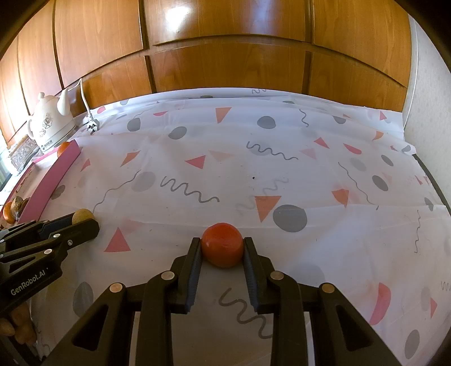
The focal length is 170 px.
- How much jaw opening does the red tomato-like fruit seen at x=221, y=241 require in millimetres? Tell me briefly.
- About 27 millimetres, judging by the image.
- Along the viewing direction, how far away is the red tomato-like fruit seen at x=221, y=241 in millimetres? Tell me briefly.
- Maybe 105 millimetres.
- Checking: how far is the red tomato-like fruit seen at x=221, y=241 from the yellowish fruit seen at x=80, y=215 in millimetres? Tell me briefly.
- Roughly 136 millimetres in a straight line.
